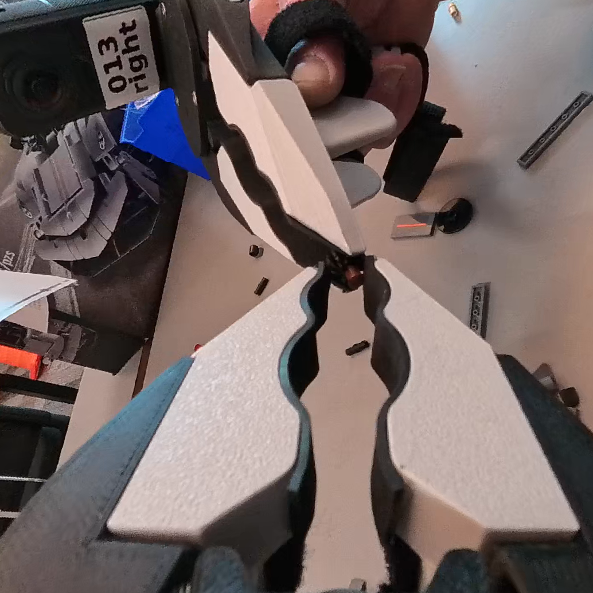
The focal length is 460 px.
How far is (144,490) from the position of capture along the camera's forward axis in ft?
0.229

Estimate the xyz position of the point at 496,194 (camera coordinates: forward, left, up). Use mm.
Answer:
(260, -118, 58)

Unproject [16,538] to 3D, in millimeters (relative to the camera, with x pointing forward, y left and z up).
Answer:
(65, 37, -33)

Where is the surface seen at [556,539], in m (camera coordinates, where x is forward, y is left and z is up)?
(0.057, -0.035, -0.033)

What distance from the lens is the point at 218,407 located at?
84 millimetres

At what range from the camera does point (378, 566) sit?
0.227 m

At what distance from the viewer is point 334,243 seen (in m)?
0.143

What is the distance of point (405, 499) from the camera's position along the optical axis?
0.066 m

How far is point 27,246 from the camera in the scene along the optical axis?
47.1 centimetres

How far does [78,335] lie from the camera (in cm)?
50.2

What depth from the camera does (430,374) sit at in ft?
0.283

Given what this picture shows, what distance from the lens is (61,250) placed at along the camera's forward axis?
0.491 metres
